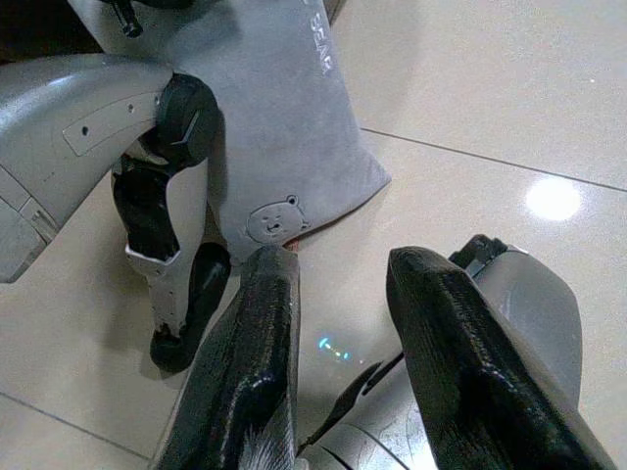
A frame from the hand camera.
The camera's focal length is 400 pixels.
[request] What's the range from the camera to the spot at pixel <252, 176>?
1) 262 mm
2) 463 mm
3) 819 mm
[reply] 2)
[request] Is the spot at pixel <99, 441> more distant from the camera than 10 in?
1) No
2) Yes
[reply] 2)
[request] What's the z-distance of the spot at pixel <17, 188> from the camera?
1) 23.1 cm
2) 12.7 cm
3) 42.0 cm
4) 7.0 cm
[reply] 1)
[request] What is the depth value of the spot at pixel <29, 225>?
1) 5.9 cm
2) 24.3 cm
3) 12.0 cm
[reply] 2)
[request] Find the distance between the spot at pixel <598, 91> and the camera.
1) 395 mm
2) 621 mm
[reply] 2)
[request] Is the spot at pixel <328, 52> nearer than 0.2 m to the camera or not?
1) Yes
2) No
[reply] 2)
